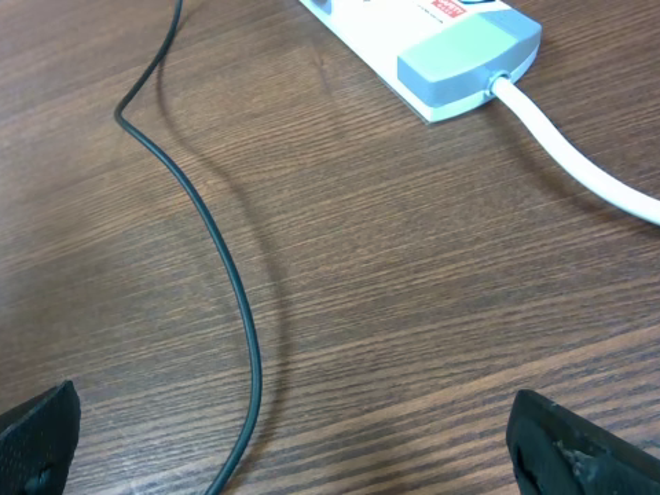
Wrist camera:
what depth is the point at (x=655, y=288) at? The point at (x=655, y=288) sits 15.9 cm from the camera.
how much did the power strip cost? can't tell from a photo
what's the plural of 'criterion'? criteria
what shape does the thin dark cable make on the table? a loose, wavy curve
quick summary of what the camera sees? A wood-grain surface with a thin dark cable on the left, part of a white and grey power strip with a thick white cord at the upper right, and dark gripper tips at the lower corners.
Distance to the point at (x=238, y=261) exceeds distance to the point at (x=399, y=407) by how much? Depth-wise, the point at (x=238, y=261) exceeds the point at (x=399, y=407) by 4.4 cm.
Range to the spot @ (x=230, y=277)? In this image, the depth of the spot @ (x=230, y=277) is roughly 18.3 cm.
